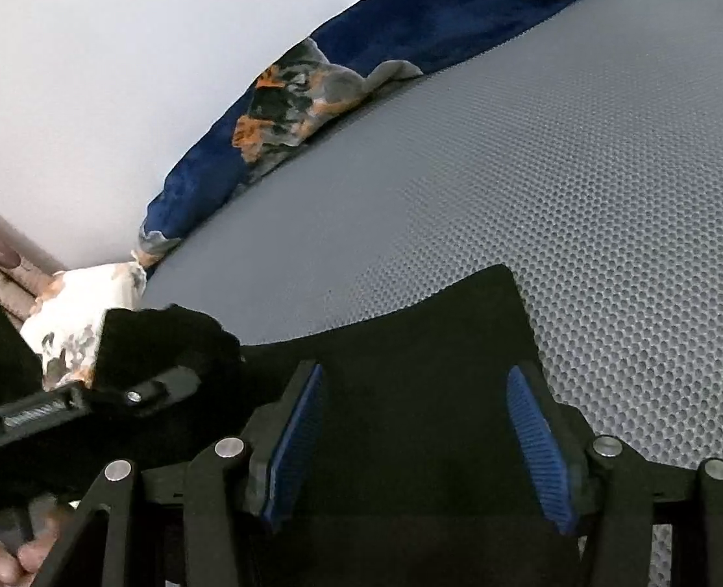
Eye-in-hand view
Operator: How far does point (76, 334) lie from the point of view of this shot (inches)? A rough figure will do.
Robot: Roughly 27 inches
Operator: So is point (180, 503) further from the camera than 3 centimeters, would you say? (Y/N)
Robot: Y
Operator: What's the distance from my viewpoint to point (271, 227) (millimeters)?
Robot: Roughly 492 millimeters
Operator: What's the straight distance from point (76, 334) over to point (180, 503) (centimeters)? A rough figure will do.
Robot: Roughly 84 centimeters
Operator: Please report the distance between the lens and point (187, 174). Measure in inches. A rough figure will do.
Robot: Roughly 24 inches
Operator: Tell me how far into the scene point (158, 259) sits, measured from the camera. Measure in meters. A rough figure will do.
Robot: Roughly 0.75 meters
